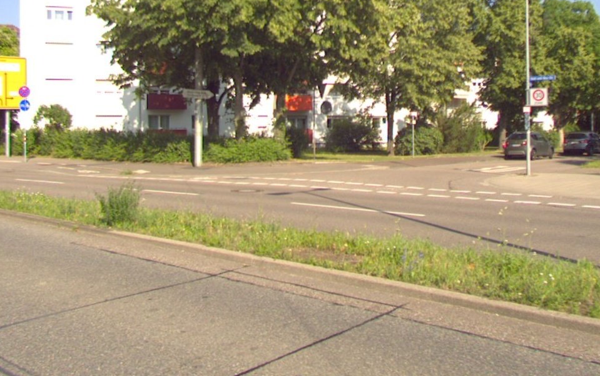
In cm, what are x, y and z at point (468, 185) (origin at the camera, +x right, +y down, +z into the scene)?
(488, -8, 1821)

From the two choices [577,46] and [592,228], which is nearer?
[592,228]

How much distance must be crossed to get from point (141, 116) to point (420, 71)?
2284 centimetres

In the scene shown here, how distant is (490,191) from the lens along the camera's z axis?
16.3 metres

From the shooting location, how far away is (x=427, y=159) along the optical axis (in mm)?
33780

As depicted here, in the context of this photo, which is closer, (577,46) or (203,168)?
(203,168)

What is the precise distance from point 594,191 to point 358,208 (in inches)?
288

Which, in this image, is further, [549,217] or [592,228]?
[549,217]

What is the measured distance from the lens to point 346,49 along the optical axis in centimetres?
2397

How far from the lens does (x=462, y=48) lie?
35.3 m

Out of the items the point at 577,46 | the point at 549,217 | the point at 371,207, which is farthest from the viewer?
the point at 577,46

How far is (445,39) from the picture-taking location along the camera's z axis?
35371 mm

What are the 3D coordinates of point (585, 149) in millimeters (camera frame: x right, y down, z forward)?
(18690, -2460, 40963)

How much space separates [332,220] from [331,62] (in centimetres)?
2500

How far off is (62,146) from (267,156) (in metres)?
13.8

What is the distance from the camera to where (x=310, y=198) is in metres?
14.2

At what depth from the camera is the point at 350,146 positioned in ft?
149

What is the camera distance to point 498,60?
152 feet

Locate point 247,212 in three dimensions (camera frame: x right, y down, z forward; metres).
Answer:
(-0.95, 0.42, 11.41)

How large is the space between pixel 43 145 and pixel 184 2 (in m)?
17.3

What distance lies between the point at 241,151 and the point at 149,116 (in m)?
23.6

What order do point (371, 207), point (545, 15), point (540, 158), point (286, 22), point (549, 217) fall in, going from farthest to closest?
point (545, 15)
point (540, 158)
point (286, 22)
point (371, 207)
point (549, 217)

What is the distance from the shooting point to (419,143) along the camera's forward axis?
37.7 meters
